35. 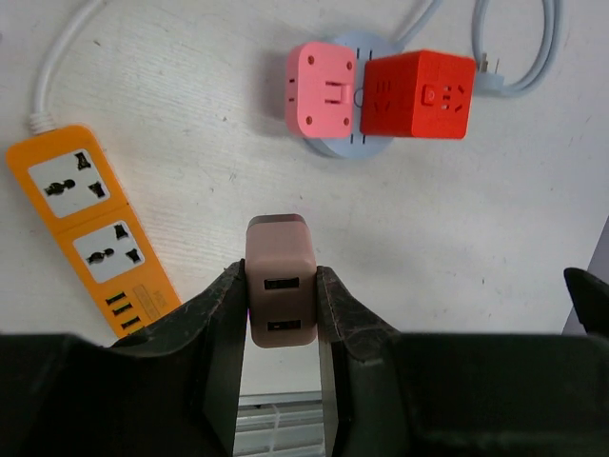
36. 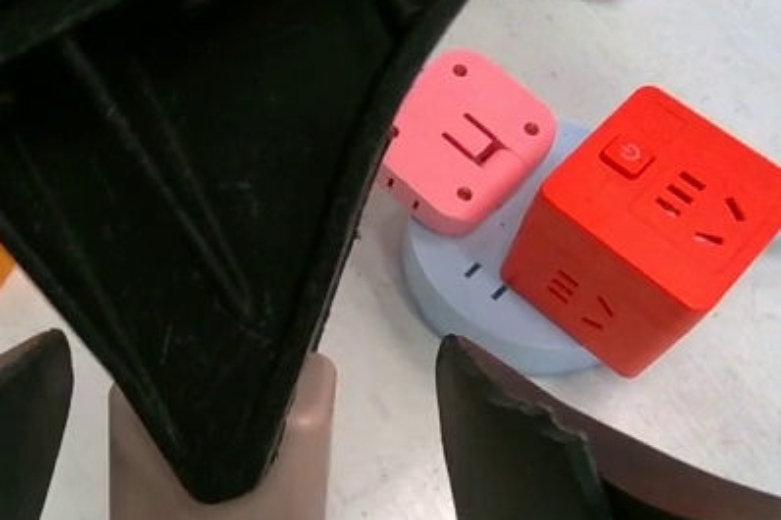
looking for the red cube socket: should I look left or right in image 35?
right

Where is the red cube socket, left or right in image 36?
right

